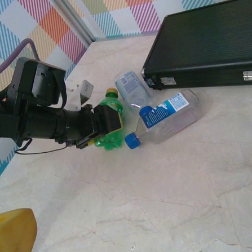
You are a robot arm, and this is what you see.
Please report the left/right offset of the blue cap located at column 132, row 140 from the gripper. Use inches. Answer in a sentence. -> With respect to the gripper tips, the lateral displacement of the blue cap located at column 132, row 140 is 0.9 in left.
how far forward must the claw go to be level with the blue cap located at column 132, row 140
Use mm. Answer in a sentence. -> The fingertips would draw even with the blue cap located at column 132, row 140 after a forward move of 320 mm.
